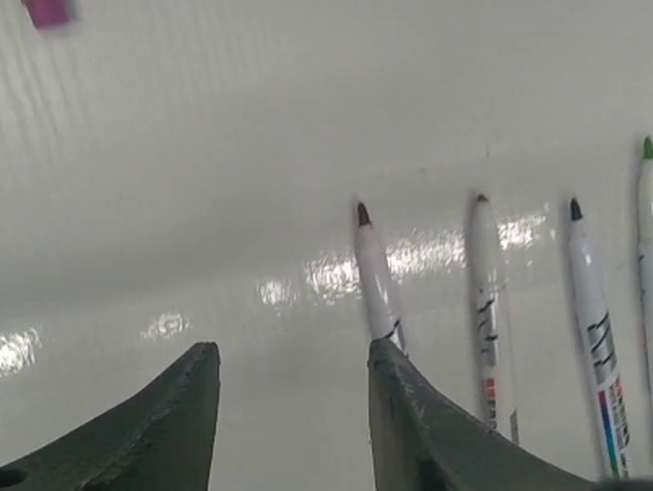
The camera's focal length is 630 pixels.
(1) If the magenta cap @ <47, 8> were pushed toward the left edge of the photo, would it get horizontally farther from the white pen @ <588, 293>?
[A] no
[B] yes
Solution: B
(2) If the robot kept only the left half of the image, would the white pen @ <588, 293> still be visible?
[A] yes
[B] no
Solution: B
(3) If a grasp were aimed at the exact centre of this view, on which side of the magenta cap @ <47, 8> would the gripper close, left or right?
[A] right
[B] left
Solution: A
